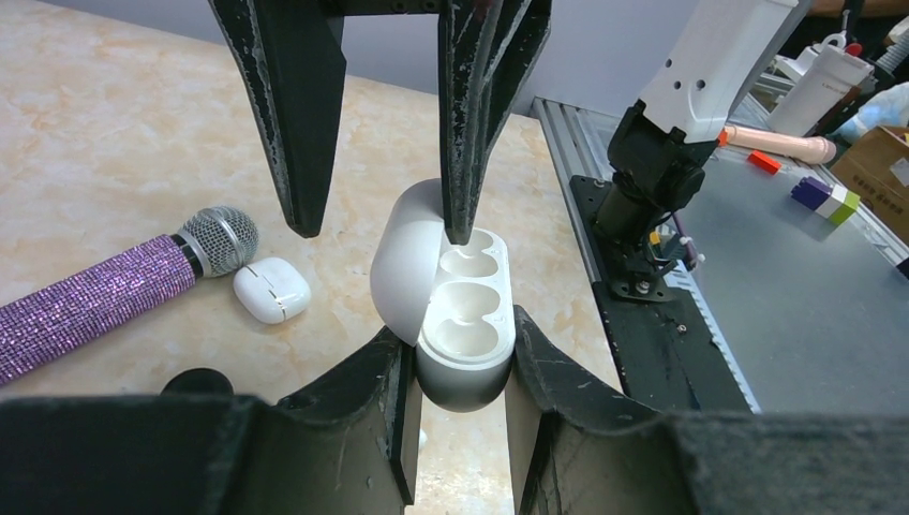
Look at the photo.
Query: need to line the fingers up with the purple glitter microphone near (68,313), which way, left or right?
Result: left
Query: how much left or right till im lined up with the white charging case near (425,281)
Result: 0.8 centimeters to the left
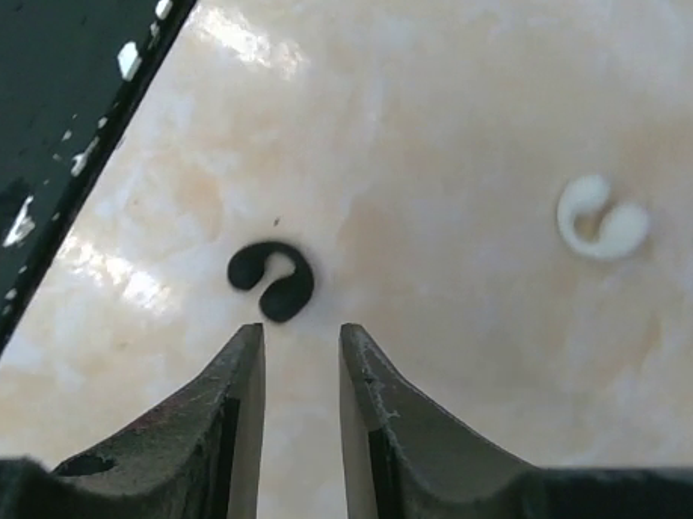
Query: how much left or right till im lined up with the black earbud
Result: 0.5 centimeters to the left
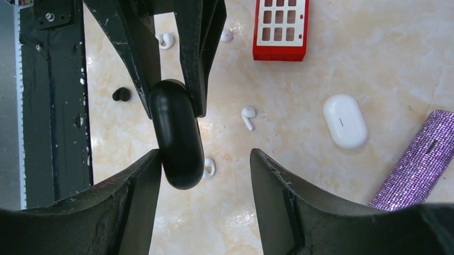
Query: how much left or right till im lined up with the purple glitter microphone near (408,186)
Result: 21.0 centimeters to the right
